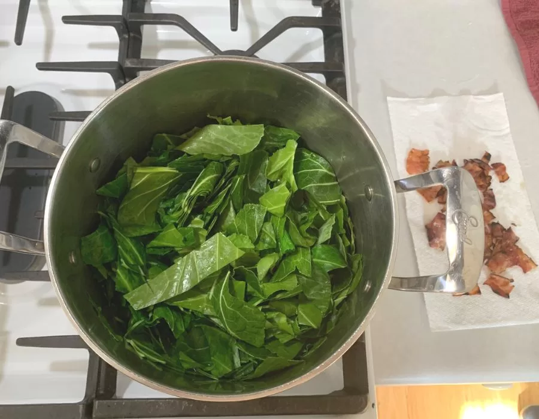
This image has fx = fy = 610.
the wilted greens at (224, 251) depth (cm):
53.1
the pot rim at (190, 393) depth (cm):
45.4
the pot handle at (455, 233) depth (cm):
48.1
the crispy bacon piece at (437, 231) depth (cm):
65.9
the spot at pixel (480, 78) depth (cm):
74.5
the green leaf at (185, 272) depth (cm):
53.3
